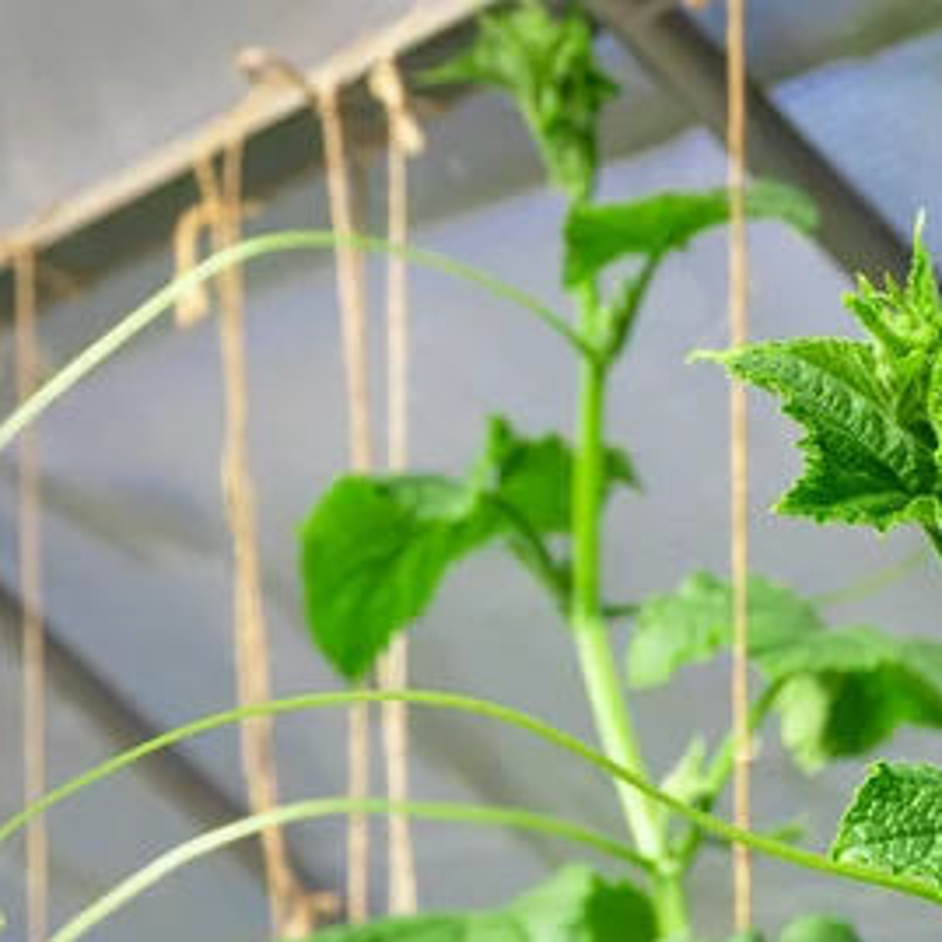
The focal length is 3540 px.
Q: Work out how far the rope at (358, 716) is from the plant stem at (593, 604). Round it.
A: Just about 0.2 metres.
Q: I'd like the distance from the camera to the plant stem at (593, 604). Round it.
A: I'd estimate 1.1 metres.
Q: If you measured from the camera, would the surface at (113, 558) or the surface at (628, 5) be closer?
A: That would be the surface at (628, 5).
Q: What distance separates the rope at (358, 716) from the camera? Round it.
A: Maybe 1.3 metres.
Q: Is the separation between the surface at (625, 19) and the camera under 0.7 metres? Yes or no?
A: no
